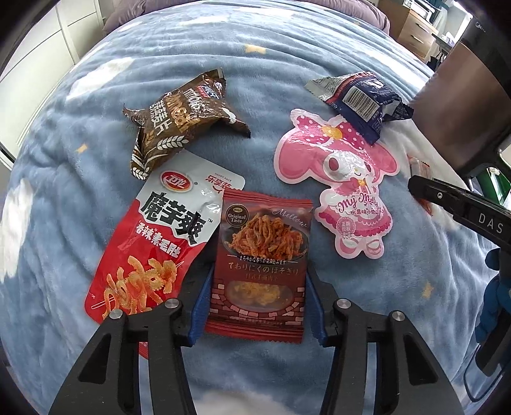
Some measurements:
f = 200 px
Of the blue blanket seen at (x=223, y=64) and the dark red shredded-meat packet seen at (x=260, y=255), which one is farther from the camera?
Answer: The blue blanket.
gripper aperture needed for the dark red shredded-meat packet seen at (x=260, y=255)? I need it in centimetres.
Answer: 4.9 cm.
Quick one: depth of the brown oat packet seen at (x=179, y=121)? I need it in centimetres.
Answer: 10.8 cm.
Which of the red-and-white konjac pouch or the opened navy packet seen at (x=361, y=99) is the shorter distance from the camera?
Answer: The red-and-white konjac pouch.
